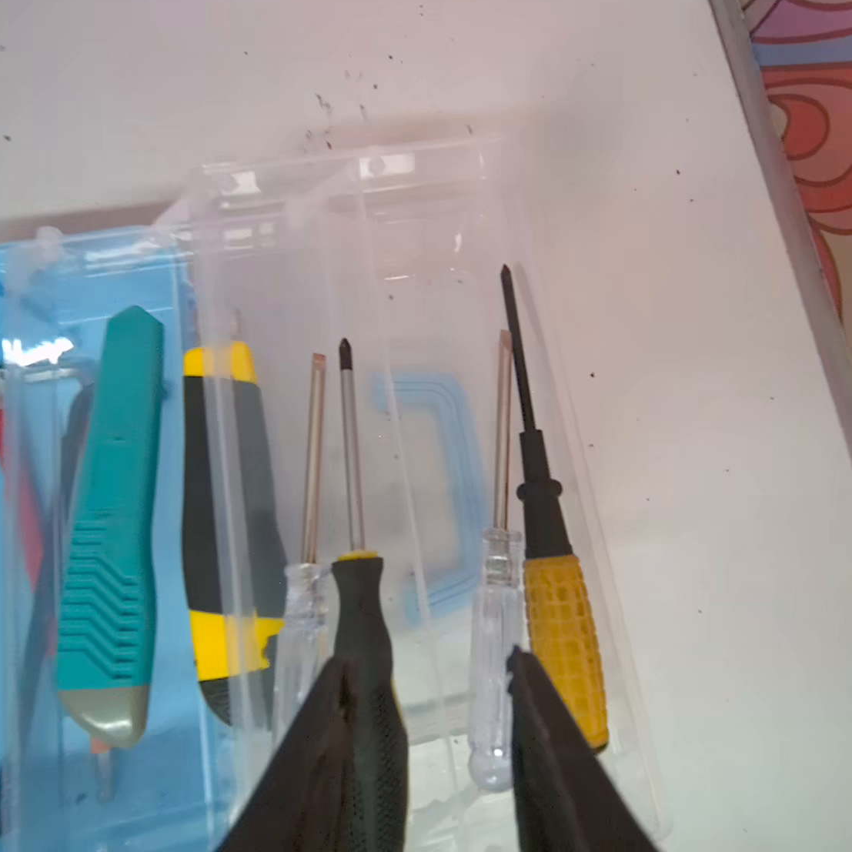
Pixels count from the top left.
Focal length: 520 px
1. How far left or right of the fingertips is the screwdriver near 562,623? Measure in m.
Roughly 0.046 meters to the right.
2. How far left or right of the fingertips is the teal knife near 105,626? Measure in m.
Roughly 0.116 meters to the left.
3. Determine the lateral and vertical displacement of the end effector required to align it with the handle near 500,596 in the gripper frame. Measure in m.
It's 0.028 meters to the right and 0.049 meters down in the gripper's frame.
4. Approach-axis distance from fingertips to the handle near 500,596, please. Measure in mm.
The handle near 500,596: 64 millimeters.
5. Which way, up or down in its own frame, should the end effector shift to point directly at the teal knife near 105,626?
It's down in the gripper's frame.
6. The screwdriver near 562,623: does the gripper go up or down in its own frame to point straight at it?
Move the gripper down.
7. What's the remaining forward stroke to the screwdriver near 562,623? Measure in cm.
The screwdriver near 562,623 is 5.4 centimeters ahead.
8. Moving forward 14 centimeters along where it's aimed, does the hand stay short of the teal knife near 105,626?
Nope
